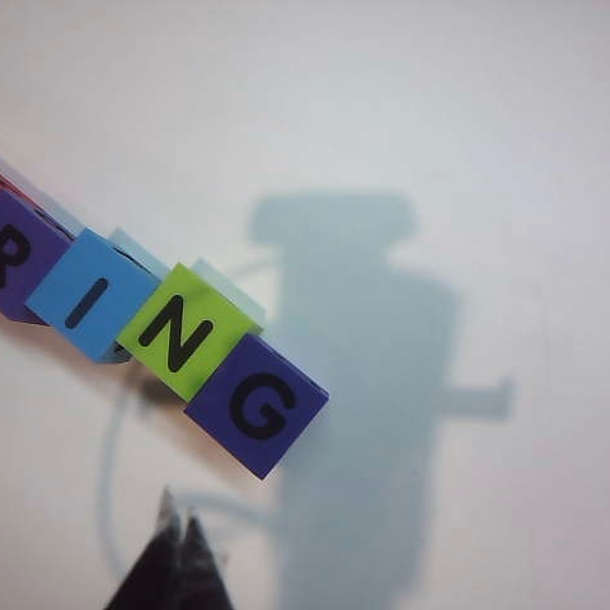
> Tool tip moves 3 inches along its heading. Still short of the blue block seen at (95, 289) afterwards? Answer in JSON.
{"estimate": true}
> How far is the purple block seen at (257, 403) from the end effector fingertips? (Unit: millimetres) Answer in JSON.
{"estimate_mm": 179}
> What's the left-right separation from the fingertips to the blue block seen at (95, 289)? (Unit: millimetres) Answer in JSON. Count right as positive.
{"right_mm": -65}
